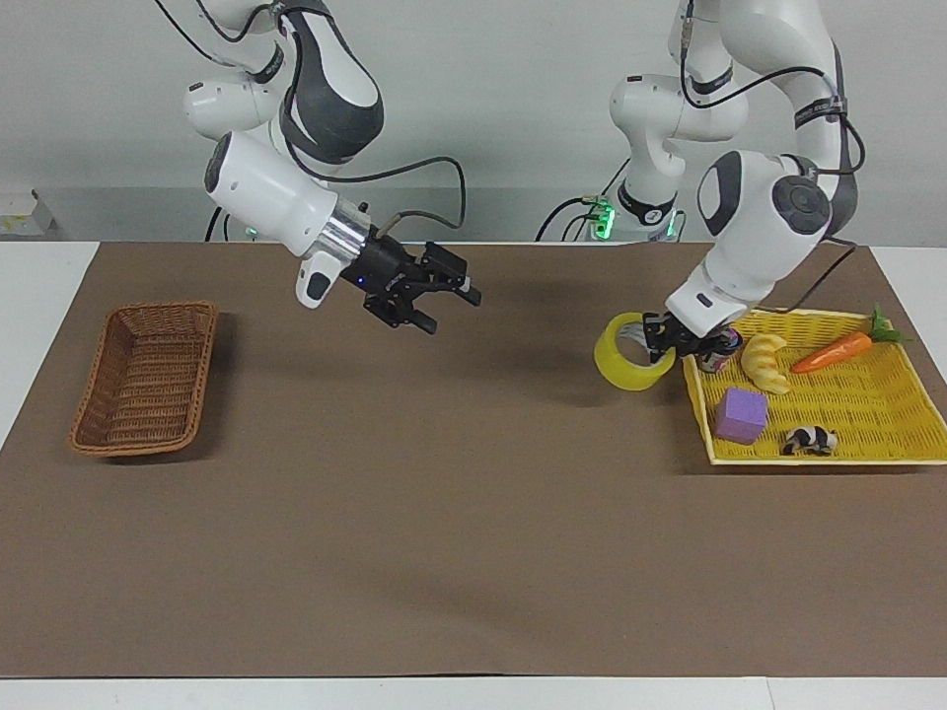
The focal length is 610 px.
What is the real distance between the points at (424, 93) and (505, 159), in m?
0.33
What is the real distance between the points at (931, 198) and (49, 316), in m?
2.49
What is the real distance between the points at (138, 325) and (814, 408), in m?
1.17
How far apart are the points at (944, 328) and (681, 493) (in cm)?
66.4
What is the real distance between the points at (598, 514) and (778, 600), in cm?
26.3
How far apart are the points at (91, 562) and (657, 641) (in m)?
0.79
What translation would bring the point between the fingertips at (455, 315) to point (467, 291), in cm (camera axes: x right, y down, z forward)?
1.4, -2.6, -5.2
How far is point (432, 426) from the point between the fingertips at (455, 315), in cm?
25.5
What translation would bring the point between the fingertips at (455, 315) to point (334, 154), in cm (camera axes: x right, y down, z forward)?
-13.4, -16.9, -13.8
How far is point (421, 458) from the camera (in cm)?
96.3
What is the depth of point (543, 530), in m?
0.90
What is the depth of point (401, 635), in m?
0.80
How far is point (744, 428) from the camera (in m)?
0.93
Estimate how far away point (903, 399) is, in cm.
100.8
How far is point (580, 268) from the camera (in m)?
1.21
